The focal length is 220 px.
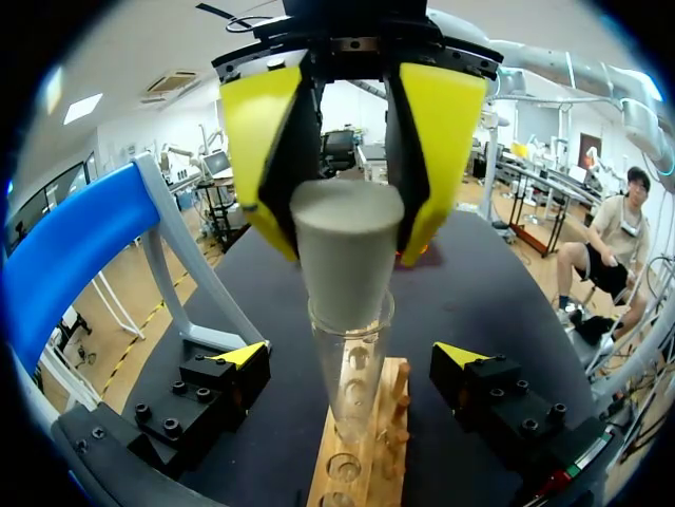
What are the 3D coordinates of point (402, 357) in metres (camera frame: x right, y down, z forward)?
(0.067, 0.115, 0.255)

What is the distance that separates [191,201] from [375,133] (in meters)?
4.319

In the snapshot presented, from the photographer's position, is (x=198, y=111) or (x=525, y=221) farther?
(x=198, y=111)

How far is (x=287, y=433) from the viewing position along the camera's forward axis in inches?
7.08

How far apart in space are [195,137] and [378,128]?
4438 mm

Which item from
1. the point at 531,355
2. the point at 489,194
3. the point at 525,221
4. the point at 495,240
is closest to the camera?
the point at 531,355

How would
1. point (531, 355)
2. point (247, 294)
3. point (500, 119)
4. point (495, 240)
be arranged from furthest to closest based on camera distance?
point (500, 119) > point (495, 240) > point (247, 294) > point (531, 355)

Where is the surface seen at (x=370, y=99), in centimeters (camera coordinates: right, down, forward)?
(48.1, -356.2, 388.5)

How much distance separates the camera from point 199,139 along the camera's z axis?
13.278ft

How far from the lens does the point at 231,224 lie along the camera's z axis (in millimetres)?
2270

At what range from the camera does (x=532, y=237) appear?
177.8 cm

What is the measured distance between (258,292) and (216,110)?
6.654 metres

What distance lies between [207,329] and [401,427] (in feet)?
0.969

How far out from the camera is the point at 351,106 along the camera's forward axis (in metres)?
3.986

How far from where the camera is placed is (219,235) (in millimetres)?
2005

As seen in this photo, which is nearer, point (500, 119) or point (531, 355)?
point (531, 355)

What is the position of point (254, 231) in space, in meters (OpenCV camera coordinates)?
(-0.258, -0.089, 0.576)

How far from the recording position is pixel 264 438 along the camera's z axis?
17.2 centimetres

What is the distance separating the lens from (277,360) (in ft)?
0.850

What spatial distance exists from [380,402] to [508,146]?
6089 mm

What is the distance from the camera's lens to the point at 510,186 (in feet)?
11.996

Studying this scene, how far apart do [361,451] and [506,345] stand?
0.236m
